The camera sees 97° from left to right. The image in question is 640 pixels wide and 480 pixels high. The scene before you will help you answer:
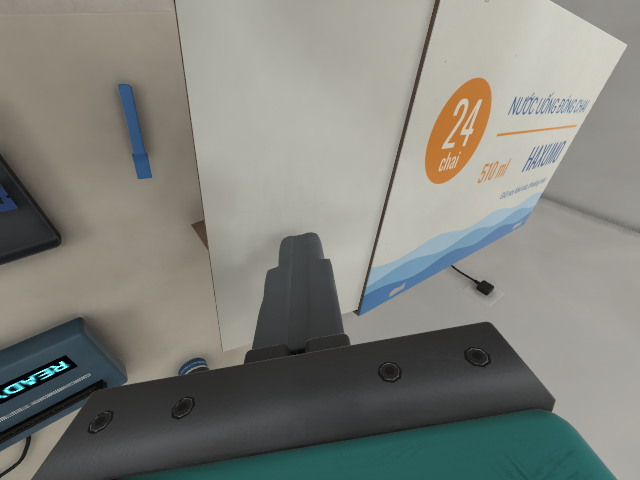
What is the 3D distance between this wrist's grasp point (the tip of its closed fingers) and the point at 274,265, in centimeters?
4.3

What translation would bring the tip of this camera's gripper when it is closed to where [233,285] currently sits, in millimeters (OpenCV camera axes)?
(-48, 20, 30)

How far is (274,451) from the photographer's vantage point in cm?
4.9

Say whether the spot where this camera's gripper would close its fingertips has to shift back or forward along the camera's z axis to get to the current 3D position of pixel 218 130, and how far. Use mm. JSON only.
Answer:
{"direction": "back", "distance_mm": 23}

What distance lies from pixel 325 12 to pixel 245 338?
207 mm

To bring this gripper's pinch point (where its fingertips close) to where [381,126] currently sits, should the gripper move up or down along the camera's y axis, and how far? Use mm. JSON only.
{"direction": "up", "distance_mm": 77}

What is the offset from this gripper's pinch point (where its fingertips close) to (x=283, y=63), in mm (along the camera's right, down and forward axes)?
(-8, -89, -26)

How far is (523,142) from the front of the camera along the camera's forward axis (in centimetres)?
29.4

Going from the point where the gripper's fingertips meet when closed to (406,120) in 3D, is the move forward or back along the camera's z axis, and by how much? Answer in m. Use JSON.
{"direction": "forward", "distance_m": 0.019}

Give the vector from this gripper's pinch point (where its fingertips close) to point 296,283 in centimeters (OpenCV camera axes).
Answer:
(-0.1, 0.8, -4.5)

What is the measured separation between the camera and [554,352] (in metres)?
0.675

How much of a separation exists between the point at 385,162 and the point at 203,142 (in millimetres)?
111

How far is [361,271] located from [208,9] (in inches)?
7.40

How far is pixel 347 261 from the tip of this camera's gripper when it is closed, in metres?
0.074

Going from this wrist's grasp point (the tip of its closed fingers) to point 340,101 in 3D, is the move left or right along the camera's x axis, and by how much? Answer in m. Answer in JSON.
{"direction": "right", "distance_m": 0.019}

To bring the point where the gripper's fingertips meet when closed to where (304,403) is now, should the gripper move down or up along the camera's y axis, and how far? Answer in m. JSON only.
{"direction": "down", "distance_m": 0.023}

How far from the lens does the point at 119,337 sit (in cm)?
41.9

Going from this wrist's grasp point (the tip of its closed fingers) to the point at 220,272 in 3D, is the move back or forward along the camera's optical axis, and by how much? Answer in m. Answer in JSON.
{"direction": "forward", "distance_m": 0.020}

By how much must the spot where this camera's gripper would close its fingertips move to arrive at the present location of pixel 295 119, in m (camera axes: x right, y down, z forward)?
(-0.004, -0.070, -0.010)

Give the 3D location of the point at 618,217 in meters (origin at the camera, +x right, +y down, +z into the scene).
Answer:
(1.112, -0.084, 1.052)
